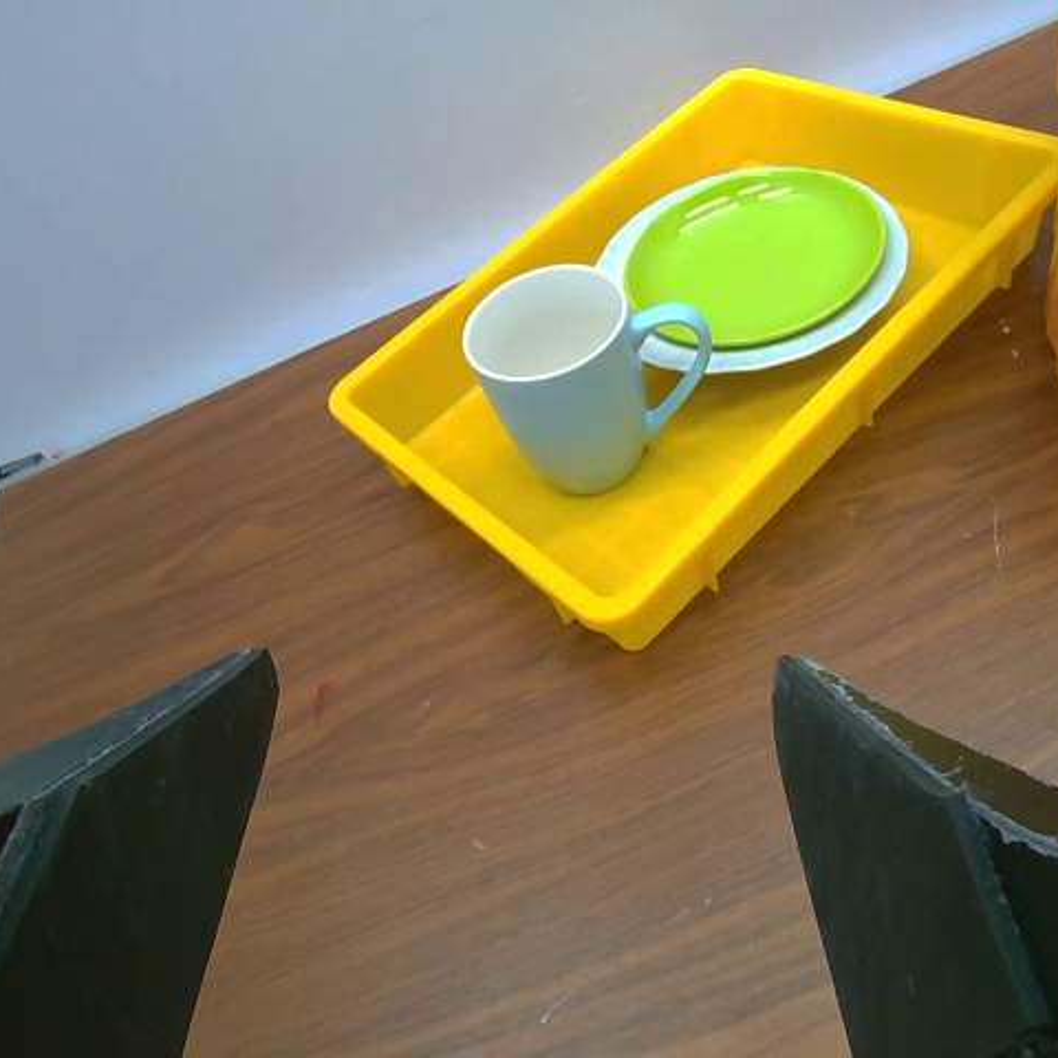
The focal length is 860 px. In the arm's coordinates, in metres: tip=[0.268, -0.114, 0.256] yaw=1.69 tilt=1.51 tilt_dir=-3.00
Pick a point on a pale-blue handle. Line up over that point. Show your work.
Pale-blue handle: pixel (664, 314)
Spot straight below the gripper: (713, 966)
Error right in the image ~ 0.019 m (as if seen from straight overhead; perspective puts the point's pixel left of the landing spot)
Error up in the image ~ 0.261 m
Image right, in the arm's axes = (cos(yaw), sin(yaw)) = (cos(1.69), sin(1.69)) = (-0.119, 0.993)
Image up, in the arm's axes = (-sin(yaw), cos(yaw)) = (-0.993, -0.119)
Move = error right * image right + error up * image up = 0.019 * (-0.119, 0.993) + 0.261 * (-0.993, -0.119) = (-0.261, -0.012) m
Target = tip + move = (0.268, -0.114) + (-0.261, -0.012) = (0.007, -0.126) m
Distance to move = sqrt((-0.261)**2 + (-0.012)**2) = 0.261 m
Lined up before moving (within 0.02 m)? 0.261 >= 0.02, so no
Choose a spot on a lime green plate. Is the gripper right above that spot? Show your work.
Lime green plate: pixel (770, 252)
Spot straight below the gripper: (713, 966)
Error right in the image ~ 0.079 m
Error up in the image ~ 0.366 m
Image right, in the arm's axes = (cos(yaw), sin(yaw)) = (cos(1.69), sin(1.69)) = (-0.119, 0.993)
Image up, in the arm's axes = (-sin(yaw), cos(yaw)) = (-0.993, -0.119)
Move = error right * image right + error up * image up = 0.079 * (-0.119, 0.993) + 0.366 * (-0.993, -0.119) = (-0.373, 0.035) m
Target = tip + move = (0.268, -0.114) + (-0.373, 0.035) = (-0.105, -0.079) m
Distance to move = sqrt((-0.373)**2 + 0.035**2) = 0.375 m
Lined up (within 0.02 m)? 0.375 >= 0.02, so no
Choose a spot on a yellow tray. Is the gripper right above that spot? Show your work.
Yellow tray: pixel (624, 556)
Spot straight below the gripper: (713, 966)
Error right in the image ~ -0.025 m
Error up in the image ~ 0.196 m
Image right, in the arm's axes = (cos(yaw), sin(yaw)) = (cos(1.69), sin(1.69)) = (-0.119, 0.993)
Image up, in the arm's axes = (-sin(yaw), cos(yaw)) = (-0.993, -0.119)
Move = error right * image right + error up * image up = -0.025 * (-0.119, 0.993) + 0.196 * (-0.993, -0.119) = (-0.192, -0.048) m
Target = tip + move = (0.268, -0.114) + (-0.192, -0.048) = (0.076, -0.162) m
Distance to move = sqrt((-0.192)**2 + (-0.048)**2) = 0.198 m
Lined up (within 0.02 m)? 0.198 >= 0.02, so no
